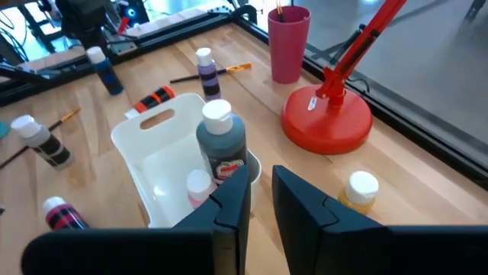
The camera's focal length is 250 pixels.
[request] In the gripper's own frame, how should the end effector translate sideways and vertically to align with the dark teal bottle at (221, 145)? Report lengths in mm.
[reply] The gripper should go 31 mm to the left and 36 mm down.
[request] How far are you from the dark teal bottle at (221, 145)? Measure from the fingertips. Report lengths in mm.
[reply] It measures 129 mm.
